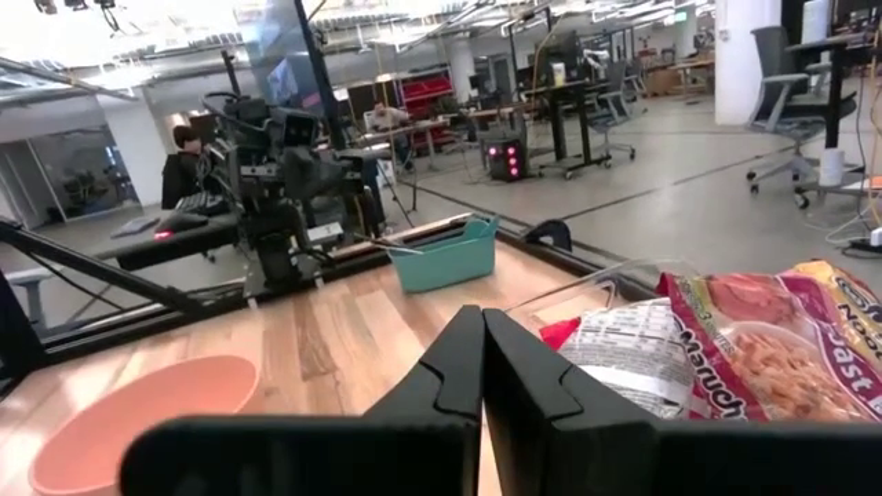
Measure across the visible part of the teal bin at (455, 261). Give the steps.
True size ≈ 14.3 cm
Edge pixels: (398, 278), (494, 241)
Apparent size = sqrt((494 - 398)^2 + (278 - 241)^2) = 103 px
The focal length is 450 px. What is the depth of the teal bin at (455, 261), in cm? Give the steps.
Depth = focal length * true size / apparent size = 450 * 14.3 / 103 = 62.5 cm
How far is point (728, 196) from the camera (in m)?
3.399
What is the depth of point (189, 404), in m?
0.394
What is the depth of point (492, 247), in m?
0.629
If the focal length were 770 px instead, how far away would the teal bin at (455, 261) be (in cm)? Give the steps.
Depth = focal length * true size / apparent size = 770 * 14.3 / 103 = 106.9 cm
